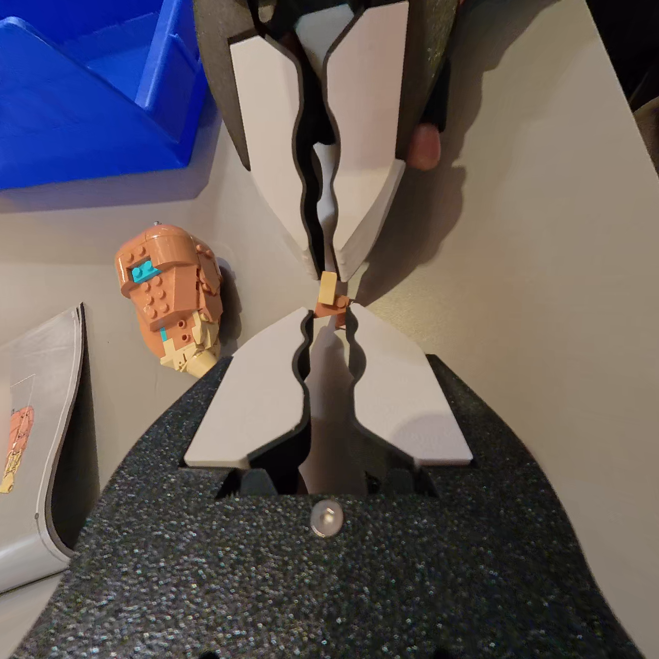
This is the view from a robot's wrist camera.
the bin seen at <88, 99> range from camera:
16 cm
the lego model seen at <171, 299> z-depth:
15 cm
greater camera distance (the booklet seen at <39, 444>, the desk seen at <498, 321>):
The booklet
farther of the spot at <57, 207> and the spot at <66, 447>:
The spot at <57, 207>
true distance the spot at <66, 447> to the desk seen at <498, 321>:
29 cm
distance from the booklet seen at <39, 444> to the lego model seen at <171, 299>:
14 cm
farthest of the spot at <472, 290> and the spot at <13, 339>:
The spot at <13, 339>
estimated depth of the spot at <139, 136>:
19 cm
